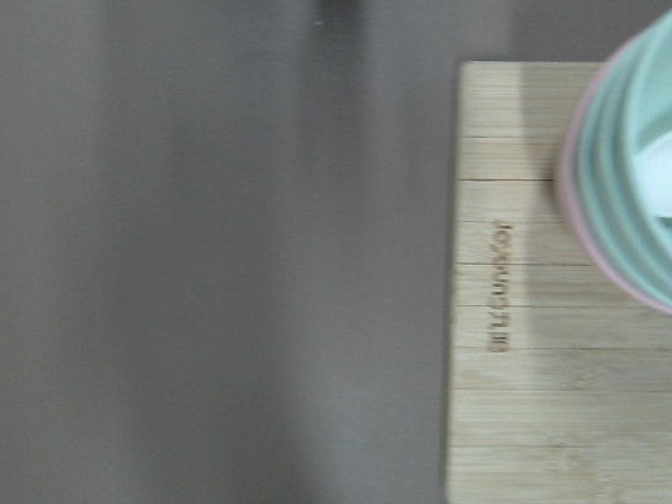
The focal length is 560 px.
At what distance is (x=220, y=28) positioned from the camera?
306 millimetres

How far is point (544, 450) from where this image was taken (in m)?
0.307

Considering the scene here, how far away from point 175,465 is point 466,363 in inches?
6.74

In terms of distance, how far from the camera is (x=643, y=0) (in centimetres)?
30.4

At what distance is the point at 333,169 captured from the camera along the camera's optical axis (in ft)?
1.013

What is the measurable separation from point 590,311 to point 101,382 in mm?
270

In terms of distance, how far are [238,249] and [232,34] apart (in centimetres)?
11.8

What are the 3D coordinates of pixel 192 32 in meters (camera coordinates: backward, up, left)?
(-0.307, 0.121, 0.079)

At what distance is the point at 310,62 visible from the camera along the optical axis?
307 millimetres

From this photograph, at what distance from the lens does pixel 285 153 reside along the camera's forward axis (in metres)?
0.309

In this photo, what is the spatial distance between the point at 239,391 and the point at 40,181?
0.528 feet

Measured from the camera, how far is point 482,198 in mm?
301

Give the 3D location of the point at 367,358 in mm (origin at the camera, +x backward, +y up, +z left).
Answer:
(-313, -59, -17)

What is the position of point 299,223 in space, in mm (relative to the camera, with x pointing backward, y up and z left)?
(-310, 16, 20)

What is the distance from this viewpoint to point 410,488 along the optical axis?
1.035ft

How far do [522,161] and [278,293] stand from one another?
0.148m

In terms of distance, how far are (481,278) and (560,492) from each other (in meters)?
0.124

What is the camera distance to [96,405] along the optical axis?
31.5 cm
